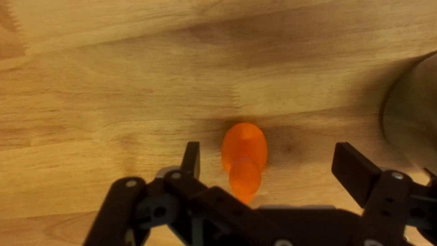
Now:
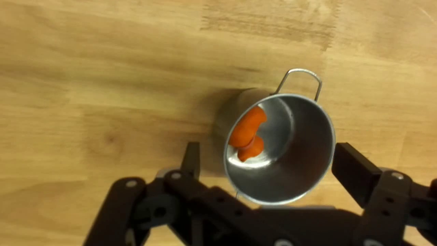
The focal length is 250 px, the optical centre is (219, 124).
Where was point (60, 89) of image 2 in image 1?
[233, 106]
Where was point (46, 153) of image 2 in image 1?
[227, 173]
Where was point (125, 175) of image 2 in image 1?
[306, 184]
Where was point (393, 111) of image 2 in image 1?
out of view
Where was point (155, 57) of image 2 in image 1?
[333, 44]
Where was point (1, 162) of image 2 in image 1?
hidden
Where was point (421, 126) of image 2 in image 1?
out of view
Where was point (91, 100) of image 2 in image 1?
[264, 112]
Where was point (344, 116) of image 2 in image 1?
out of view
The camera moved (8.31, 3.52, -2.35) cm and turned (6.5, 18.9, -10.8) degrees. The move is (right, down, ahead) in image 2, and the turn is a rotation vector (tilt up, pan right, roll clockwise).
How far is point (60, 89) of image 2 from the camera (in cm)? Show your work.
In image 1: (233, 106)
Lens distortion: small
With the camera's turn undone = (233, 106) rotated by (-6.5, -18.9, 10.8) degrees = (150, 129)
Parallax in x = 150 - 60 = 90 px
Pixels from centre = 150 - 219 = -69 px
Depth = (focal length × move right - pixels from centre × move ahead) / parallax = (250 × 8.31 - (-69) × (-2.35)) / 90 = (2077.5 - 162.15) / 90 = 1915.35 / 90 = 21.3 cm
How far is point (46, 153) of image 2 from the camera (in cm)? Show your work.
In image 1: (227, 173)
Lens distortion: small
With the camera's turn undone = (227, 173) rotated by (-6.5, -18.9, 10.8) degrees = (128, 199)
Parallax in x = 128 - 46 = 82 px
Pixels from centre = 128 - 219 = -91 px
Depth = (focal length × move right - pixels from centre × move ahead) / parallax = (250 × 8.31 - (-91) × (-2.35)) / 82 = (2077.5 - 213.85) / 82 = 1863.65 / 82 = 22.7 cm
